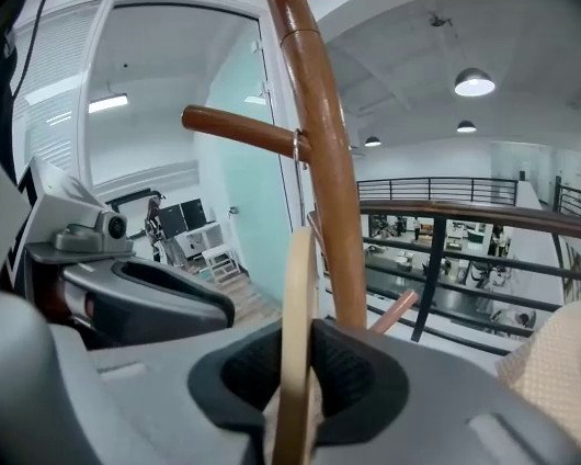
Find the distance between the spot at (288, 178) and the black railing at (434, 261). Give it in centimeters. 91.3 cm.
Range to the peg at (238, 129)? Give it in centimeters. 9.9 cm.
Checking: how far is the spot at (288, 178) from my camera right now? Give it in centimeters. 94.8 cm.
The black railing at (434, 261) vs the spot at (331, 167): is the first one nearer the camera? No.
